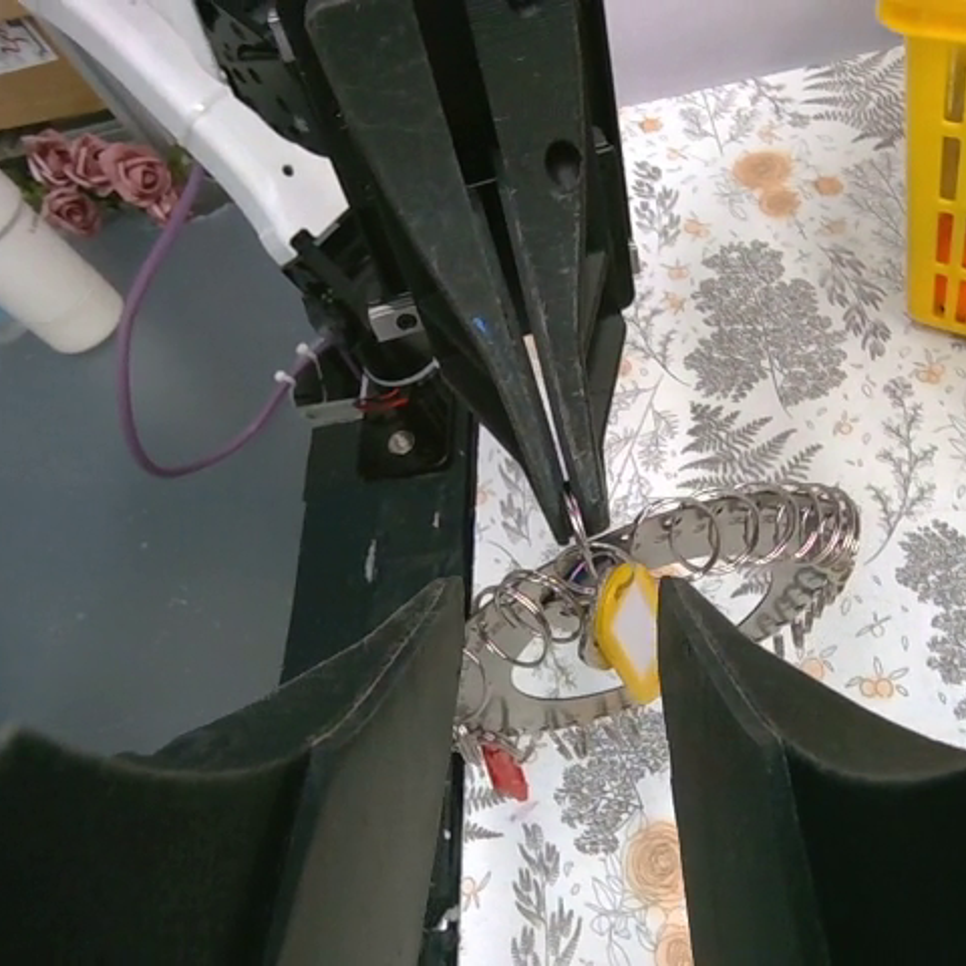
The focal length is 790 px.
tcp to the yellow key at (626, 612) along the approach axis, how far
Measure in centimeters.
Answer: 1.4 cm.
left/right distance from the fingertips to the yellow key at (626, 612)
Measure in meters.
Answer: Right: 0.015 m.
